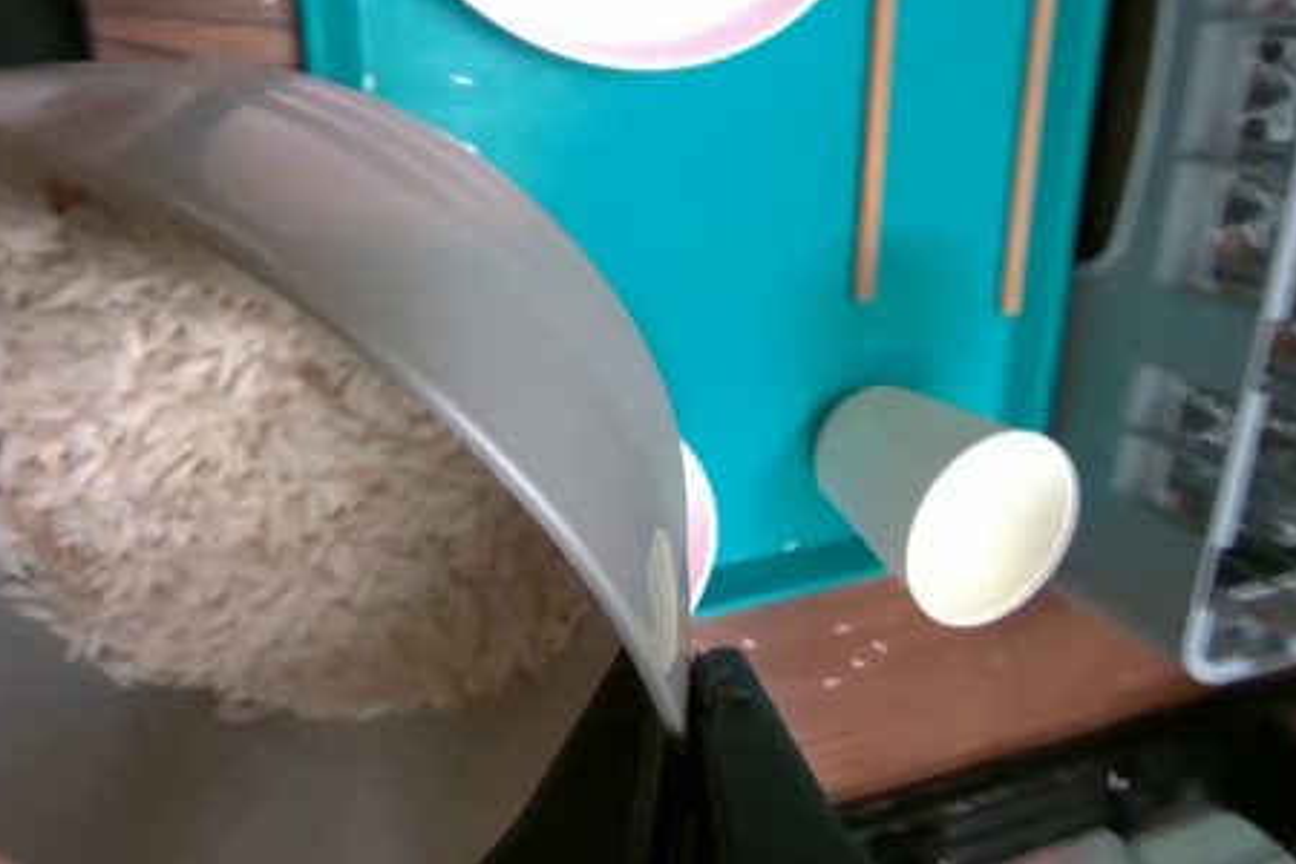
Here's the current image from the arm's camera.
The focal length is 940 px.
<question>will need to grip the small white cup @ (x=951, y=485), how wide is it</question>
<answer>approx. 7 centimetres</answer>
<question>The small white cup @ (x=951, y=485), length end to end?</question>
<answer>approx. 10 centimetres</answer>
